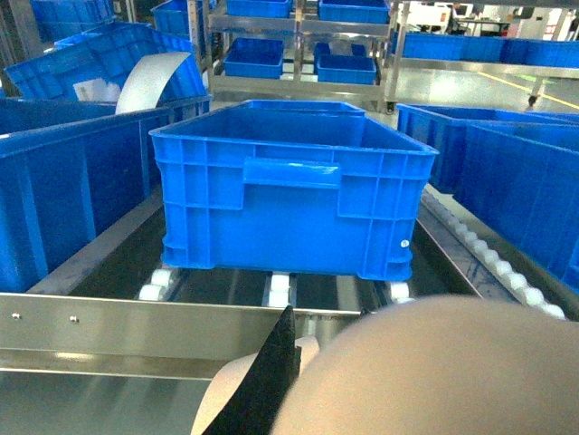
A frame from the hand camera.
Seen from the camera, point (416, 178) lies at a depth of 392 millimetres.
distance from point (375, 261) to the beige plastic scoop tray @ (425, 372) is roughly 381 millimetres
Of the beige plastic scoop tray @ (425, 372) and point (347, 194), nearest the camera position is the beige plastic scoop tray @ (425, 372).
